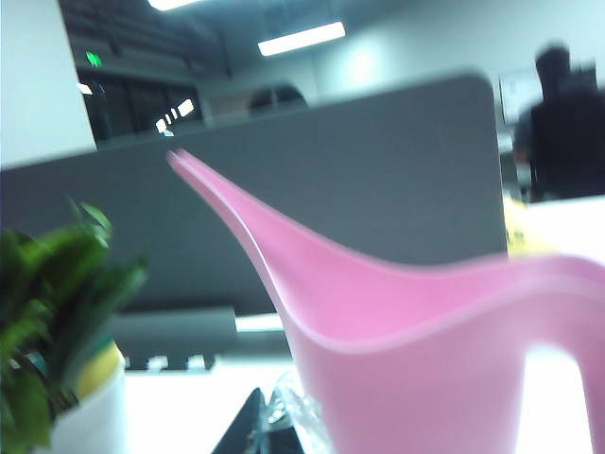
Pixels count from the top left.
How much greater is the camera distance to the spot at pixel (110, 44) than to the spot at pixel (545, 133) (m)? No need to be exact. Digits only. 1.5
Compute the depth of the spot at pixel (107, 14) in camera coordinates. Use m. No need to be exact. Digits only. 4.1
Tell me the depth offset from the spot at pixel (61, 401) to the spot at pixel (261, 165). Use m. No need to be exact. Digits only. 0.3
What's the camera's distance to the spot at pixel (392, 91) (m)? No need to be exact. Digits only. 0.6
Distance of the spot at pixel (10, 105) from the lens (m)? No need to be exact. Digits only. 2.7
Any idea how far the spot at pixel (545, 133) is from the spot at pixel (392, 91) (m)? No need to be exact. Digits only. 2.5
